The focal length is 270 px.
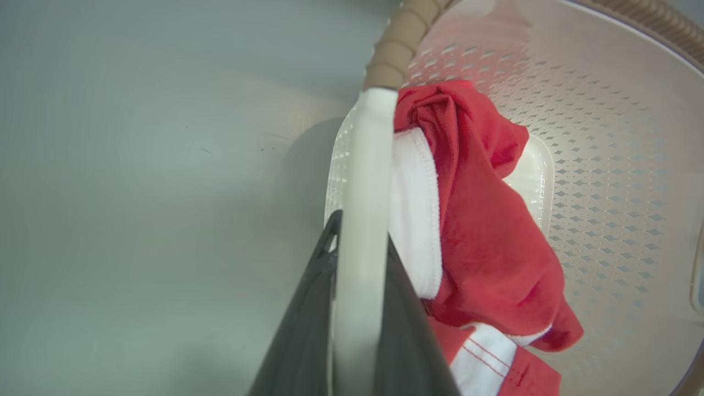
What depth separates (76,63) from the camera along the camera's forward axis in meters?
0.192

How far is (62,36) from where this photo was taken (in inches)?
7.43

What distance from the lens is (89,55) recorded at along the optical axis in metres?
0.194

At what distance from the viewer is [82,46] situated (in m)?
0.193

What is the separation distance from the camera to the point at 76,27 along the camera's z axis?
0.191 meters

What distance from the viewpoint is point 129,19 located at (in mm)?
201

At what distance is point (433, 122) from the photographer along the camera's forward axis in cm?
14.5

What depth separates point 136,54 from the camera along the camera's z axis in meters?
0.199

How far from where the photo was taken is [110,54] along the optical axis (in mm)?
197
